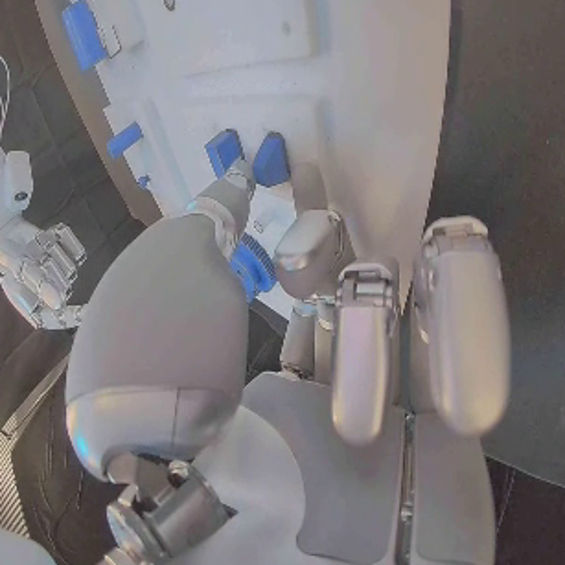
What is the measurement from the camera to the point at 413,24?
5.9 cm

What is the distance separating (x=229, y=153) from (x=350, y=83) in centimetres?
7.8

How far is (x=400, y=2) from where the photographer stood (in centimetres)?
5.6

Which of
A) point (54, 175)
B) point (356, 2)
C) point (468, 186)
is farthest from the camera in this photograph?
point (54, 175)

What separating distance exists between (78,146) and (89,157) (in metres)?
0.071

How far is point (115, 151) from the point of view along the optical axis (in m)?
0.194

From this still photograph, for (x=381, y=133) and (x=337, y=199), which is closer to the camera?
(x=381, y=133)

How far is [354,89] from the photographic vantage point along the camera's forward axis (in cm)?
8.6

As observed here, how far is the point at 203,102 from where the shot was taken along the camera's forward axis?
138mm

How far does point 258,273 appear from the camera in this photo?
226 millimetres

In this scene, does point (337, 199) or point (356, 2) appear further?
point (337, 199)

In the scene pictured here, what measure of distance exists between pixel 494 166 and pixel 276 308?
9.66 inches

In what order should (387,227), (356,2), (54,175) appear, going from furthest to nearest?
(54,175)
(387,227)
(356,2)

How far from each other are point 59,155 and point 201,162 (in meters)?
1.046

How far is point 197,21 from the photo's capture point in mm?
96

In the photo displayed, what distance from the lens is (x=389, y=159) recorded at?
98 millimetres

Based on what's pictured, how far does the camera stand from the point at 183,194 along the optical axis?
0.813 feet

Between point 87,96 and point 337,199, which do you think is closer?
point 337,199

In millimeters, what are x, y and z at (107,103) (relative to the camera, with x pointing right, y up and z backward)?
(-264, 206, -275)

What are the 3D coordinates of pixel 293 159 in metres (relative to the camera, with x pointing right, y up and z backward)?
(0.006, 0.051, -0.122)

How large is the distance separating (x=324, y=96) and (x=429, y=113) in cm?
4.5

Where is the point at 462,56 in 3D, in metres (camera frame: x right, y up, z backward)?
(0.065, 0.060, -0.058)

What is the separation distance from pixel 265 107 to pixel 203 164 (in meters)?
0.101
